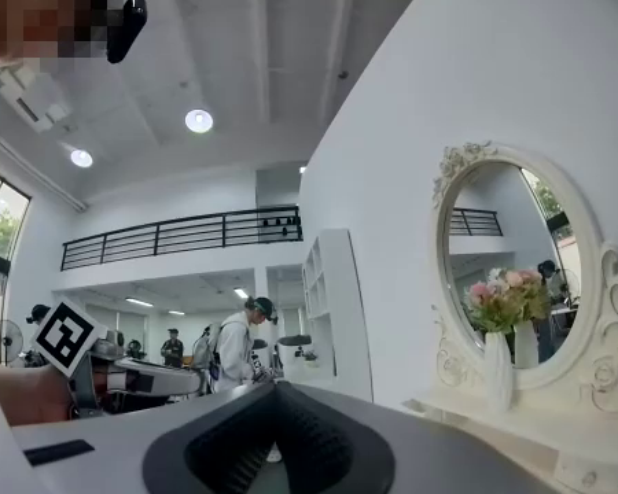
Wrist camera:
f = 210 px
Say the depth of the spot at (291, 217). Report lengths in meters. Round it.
Roughly 4.20 meters
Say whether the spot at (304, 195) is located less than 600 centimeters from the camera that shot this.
Yes
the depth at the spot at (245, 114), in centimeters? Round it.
Roughly 451 centimeters
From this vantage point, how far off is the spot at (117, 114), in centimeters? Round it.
Roughly 313 centimeters
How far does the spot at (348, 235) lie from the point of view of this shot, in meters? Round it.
Roughly 1.67 meters
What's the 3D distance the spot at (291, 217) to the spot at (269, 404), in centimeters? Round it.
Roughly 419 centimeters
